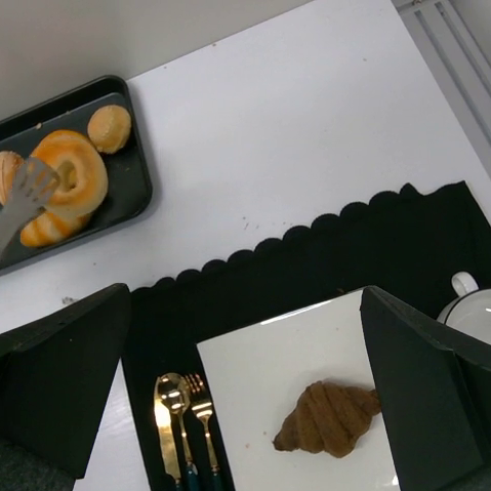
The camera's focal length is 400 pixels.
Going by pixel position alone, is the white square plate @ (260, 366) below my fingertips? Yes.
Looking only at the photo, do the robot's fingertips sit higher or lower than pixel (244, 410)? Higher.
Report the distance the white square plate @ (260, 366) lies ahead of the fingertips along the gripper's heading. Approx. 10 cm.
